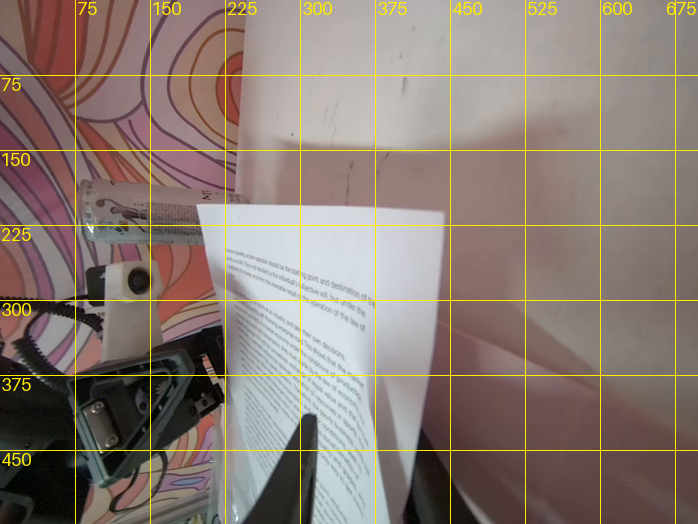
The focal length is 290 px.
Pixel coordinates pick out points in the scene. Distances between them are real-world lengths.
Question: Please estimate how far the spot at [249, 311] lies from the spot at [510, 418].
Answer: 15.4cm

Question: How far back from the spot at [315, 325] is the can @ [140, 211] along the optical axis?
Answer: 16.1cm

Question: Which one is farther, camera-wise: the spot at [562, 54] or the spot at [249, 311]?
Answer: the spot at [249, 311]

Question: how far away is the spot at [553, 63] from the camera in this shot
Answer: 6.6cm

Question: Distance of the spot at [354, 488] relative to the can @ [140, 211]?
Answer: 29.1cm

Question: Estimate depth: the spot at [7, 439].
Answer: 20.9cm

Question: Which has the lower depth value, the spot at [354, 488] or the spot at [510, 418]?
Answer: the spot at [510, 418]

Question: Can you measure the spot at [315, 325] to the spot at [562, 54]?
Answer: 10.6cm

